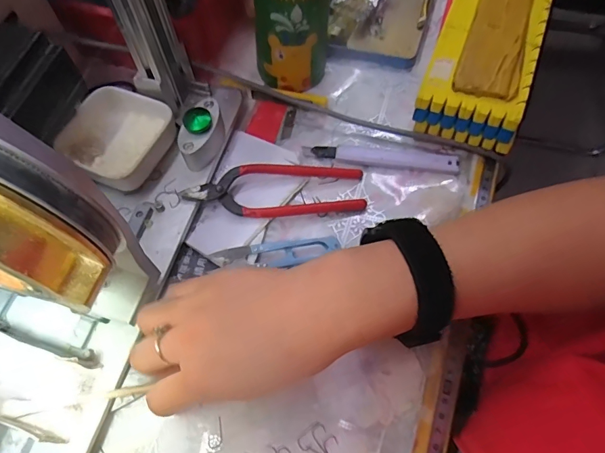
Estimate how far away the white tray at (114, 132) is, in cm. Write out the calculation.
Opposite edges: (154, 99), (94, 180)
Actual size across the line of sight ~ 8.5 cm
Size in pixels = sqrt((154 - 94)**2 + (180 - 99)**2) = 101 px
Focal length ~ 420 px
Distance = focal length * actual size / size in pixels = 420 * 8.5 / 101 = 35.3 cm
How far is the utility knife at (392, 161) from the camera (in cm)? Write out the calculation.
Opposite edges: (307, 150), (459, 164)
Actual size across the line of sight ~ 13.2 cm
Size in pixels = sqrt((459 - 307)**2 + (164 - 150)**2) = 153 px
Distance = focal length * actual size / size in pixels = 420 * 13.2 / 153 = 36.2 cm
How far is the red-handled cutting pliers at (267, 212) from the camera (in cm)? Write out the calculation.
Opposite edges: (186, 199), (365, 199)
Actual size across the line of sight ~ 14.8 cm
Size in pixels = 365 - 186 = 179 px
Distance = focal length * actual size / size in pixels = 420 * 14.8 / 179 = 34.7 cm
